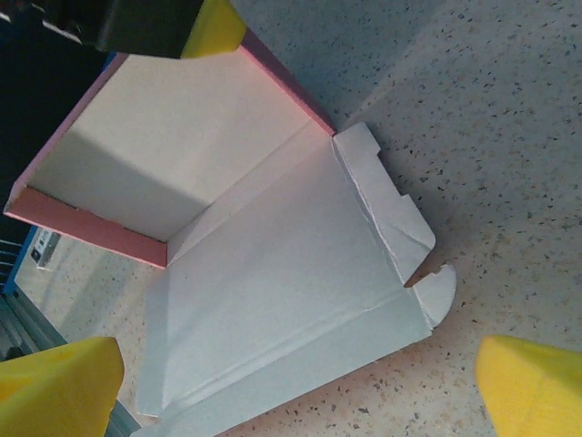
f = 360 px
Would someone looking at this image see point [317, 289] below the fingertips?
No.
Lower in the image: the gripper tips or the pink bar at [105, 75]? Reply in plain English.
The gripper tips are lower in the image.
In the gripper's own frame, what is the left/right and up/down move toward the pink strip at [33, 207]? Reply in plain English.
The sideways and vertical offset from the gripper's axis to the pink strip at [33, 207] is 19 centimetres left and 3 centimetres down.
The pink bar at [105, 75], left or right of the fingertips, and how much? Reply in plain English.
Measured left/right from the fingertips, the pink bar at [105, 75] sits 11 centimetres left.
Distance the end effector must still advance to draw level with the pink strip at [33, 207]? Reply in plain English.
The along-axis distance from the fingertips to the pink strip at [33, 207] works out to 16 centimetres.
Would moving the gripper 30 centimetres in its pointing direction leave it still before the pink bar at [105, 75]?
No.
